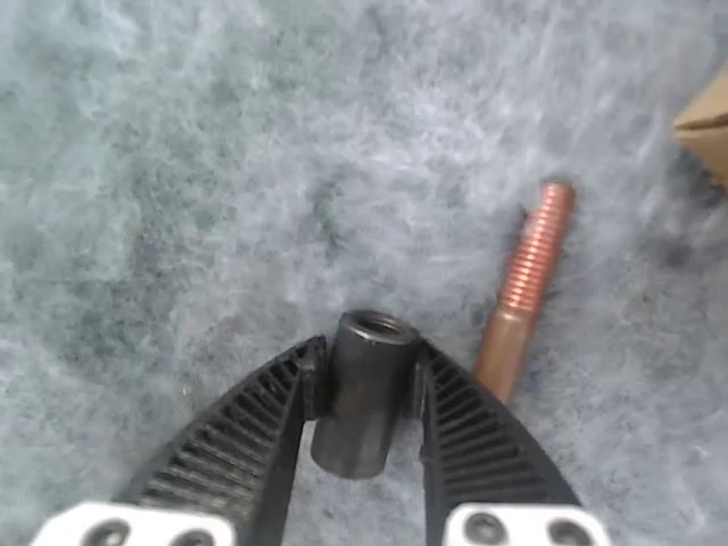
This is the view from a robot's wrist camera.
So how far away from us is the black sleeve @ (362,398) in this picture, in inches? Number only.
4
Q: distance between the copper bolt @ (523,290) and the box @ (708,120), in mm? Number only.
47
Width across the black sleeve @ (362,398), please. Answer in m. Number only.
0.02
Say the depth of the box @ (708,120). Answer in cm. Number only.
10
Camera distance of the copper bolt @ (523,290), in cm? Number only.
11
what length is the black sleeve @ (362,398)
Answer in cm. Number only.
4
